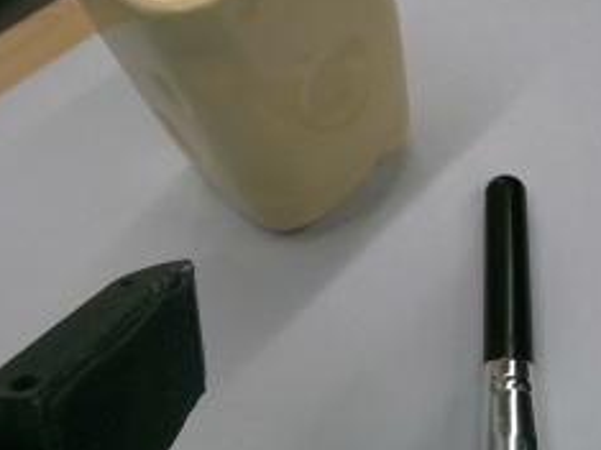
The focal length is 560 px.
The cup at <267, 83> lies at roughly 0.17m from the camera.
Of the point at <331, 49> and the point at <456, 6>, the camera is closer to the point at <331, 49>.
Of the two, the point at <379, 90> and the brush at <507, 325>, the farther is the point at <379, 90>.
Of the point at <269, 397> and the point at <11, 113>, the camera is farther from the point at <11, 113>.
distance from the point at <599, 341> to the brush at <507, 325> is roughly 0.04m
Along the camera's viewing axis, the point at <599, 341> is 0.18m out.
